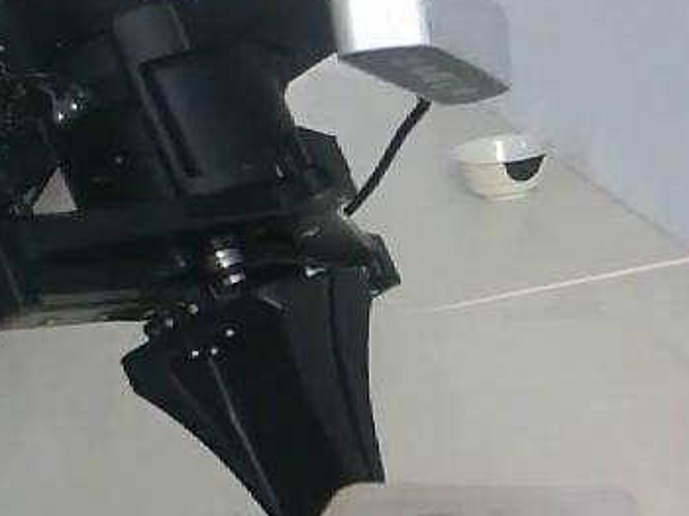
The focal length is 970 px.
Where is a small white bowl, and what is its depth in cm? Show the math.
Position in the image: (501, 167)
Edges: (461, 171), (547, 163)
Size in the image = sqrt((547 - 461)**2 + (171 - 163)**2) = 86 px
Actual size ~ 10.3 cm
Depth = focal length * actual size / size in the image = 970 * 10.3 / 86 = 116.2 cm
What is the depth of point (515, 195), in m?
1.141
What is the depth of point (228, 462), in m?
0.251
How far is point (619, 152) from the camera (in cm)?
105.8
